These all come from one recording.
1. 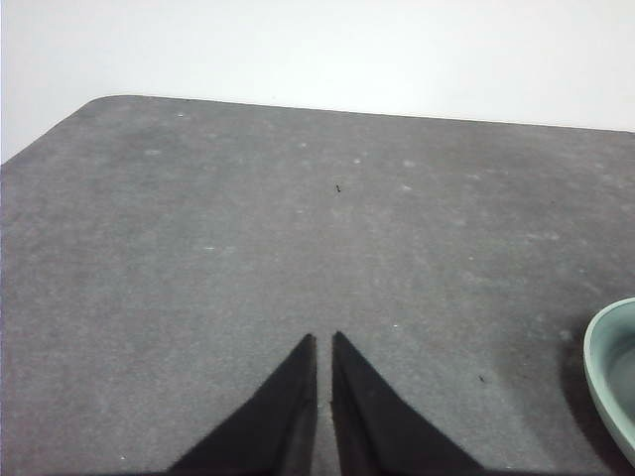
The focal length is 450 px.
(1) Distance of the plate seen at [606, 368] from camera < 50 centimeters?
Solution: yep
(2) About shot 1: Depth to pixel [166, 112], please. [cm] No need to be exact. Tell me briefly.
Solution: The z-distance from the camera to pixel [166, 112] is 63 centimeters.
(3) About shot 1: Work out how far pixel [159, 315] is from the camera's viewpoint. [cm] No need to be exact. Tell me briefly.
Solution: The photo places pixel [159, 315] at a depth of 29 centimeters.
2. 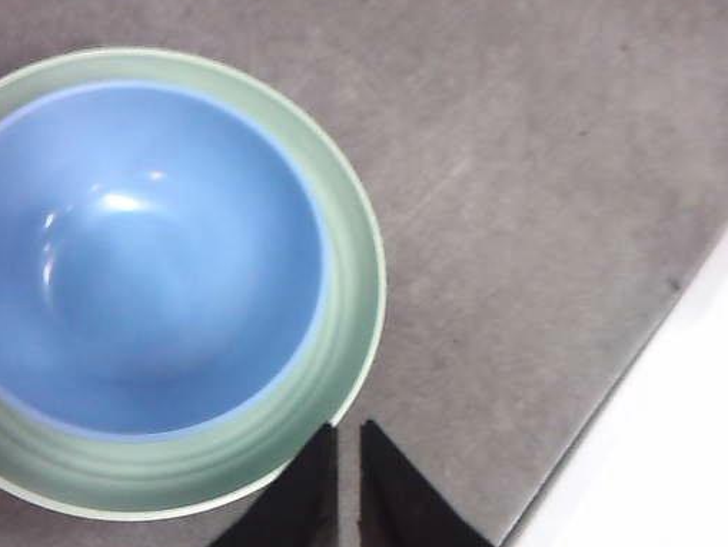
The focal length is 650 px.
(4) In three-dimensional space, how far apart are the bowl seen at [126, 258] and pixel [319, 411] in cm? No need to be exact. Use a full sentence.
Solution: A straight line from the bowl seen at [126, 258] to pixel [319, 411] would be 11 centimeters long.
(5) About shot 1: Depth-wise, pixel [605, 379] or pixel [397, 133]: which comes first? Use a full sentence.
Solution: Of pixel [605, 379] and pixel [397, 133], the camera is closer to pixel [605, 379].
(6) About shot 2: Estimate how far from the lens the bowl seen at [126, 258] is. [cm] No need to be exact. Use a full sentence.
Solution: The z-distance from the camera to the bowl seen at [126, 258] is 29 centimeters.
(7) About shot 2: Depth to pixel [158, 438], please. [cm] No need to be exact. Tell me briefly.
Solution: The depth at pixel [158, 438] is 23 centimeters.
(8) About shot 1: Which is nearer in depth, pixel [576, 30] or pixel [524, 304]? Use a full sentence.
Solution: In the depth comparison of pixel [576, 30] and pixel [524, 304], the closer one is pixel [524, 304].
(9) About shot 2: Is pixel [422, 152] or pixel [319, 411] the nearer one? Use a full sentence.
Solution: Pixel [422, 152] and pixel [319, 411] differ in depth, and the closer of them is pixel [319, 411].
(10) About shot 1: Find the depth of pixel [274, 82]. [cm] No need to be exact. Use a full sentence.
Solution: Relative to the camera, pixel [274, 82] sits at a depth of 67 centimeters.
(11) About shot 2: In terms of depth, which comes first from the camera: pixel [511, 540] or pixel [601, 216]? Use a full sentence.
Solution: From the camera's viewpoint, the closer of pixel [511, 540] and pixel [601, 216] is pixel [511, 540].
